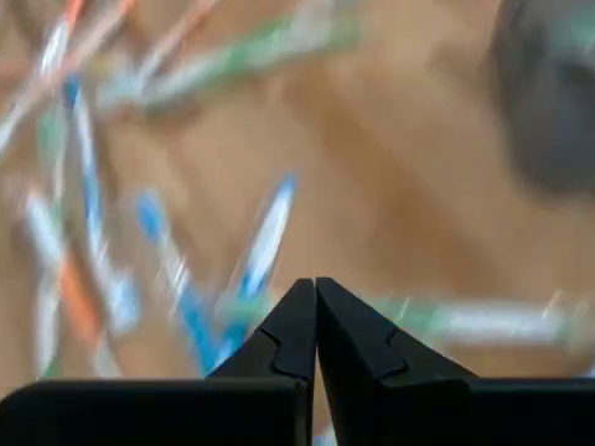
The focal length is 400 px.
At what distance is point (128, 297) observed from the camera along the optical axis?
24.0 centimetres

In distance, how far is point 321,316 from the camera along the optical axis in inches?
3.36

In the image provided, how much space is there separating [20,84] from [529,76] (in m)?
0.364

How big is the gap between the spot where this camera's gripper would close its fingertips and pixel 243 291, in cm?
13.0

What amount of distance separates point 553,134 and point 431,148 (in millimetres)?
68

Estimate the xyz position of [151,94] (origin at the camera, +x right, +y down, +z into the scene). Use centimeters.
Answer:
(-10.5, -9.2, 28.3)

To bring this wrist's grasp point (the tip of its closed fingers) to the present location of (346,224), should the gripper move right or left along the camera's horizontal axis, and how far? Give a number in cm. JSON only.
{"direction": "right", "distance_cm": 2.2}

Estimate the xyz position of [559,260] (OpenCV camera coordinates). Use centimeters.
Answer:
(14.0, 2.0, 21.8)

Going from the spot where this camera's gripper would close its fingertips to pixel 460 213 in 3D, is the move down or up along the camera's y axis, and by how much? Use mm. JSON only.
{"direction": "up", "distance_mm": 23}

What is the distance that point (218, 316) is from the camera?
22.7 cm

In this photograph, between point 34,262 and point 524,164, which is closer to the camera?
point 524,164

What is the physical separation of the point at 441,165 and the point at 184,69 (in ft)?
0.621

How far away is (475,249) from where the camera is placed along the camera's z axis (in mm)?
225

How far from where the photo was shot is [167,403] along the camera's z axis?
0.111ft

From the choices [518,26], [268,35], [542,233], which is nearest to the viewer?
[542,233]

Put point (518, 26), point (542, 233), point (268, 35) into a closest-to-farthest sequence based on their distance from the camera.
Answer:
point (542, 233) < point (518, 26) < point (268, 35)

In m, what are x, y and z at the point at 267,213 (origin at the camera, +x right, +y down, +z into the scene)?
(-0.019, -0.006, 0.246)

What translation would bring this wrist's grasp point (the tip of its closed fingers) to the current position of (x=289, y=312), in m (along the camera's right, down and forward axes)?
(-0.008, 0.000, -0.028)

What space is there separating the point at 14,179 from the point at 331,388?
292mm

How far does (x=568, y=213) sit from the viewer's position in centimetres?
22.5

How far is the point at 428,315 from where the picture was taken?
0.216 metres

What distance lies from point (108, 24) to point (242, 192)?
0.186 m

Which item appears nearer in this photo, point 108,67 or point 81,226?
point 81,226

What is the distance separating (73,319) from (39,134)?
0.137m

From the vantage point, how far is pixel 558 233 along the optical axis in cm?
22.2

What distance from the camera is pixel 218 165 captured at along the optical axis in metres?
0.262

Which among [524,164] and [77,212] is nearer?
[524,164]
